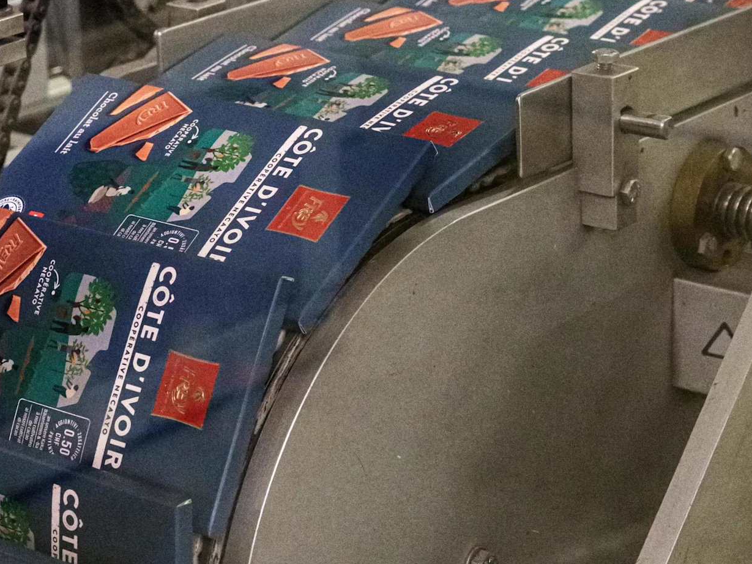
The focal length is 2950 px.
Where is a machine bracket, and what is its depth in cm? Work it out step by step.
Position in the image: (604, 142)
Endpoints: (601, 52), (608, 229)
Size in pixels = sqrt((608 - 601)**2 + (229 - 52)**2) = 177 px
True size ~ 7.3 cm
Distance from the camera = focal length * true size / size in pixels = 2950 * 7.3 / 177 = 121.7 cm
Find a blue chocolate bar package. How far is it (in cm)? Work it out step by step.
Position in the image: (213, 183)
Endpoints: (24, 151), (390, 215)
Size in pixels = sqrt((390 - 24)**2 + (215 - 151)**2) = 372 px
True size ~ 14.9 cm
Distance from the camera = focal length * true size / size in pixels = 2950 * 14.9 / 372 = 118.2 cm
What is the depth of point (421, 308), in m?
1.145
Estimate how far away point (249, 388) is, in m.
1.103
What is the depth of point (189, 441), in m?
1.107
